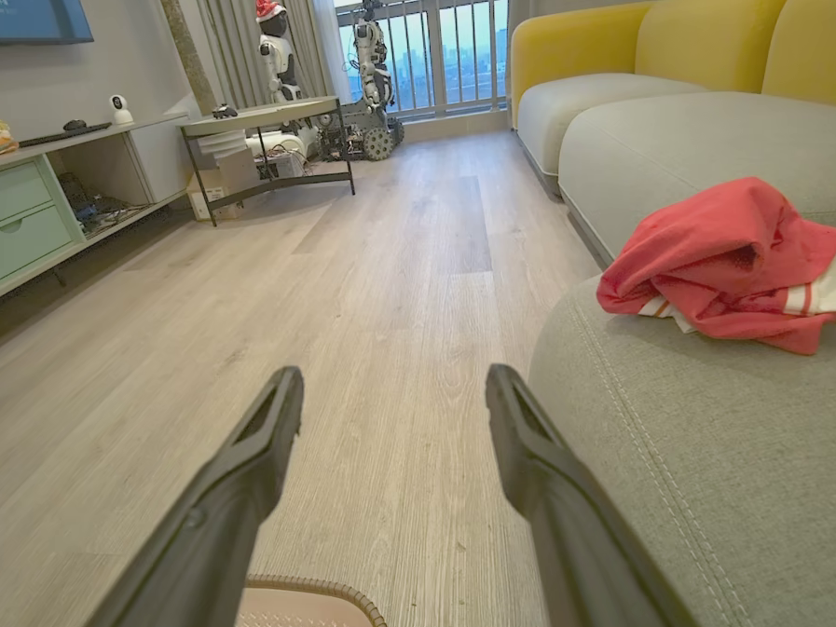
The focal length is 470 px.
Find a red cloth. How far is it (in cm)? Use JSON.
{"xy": [724, 248], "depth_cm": 30.9}
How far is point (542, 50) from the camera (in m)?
2.537
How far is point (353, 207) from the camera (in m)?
2.216
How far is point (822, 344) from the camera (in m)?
0.320
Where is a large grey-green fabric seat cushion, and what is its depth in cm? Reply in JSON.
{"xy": [787, 465], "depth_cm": 25.4}
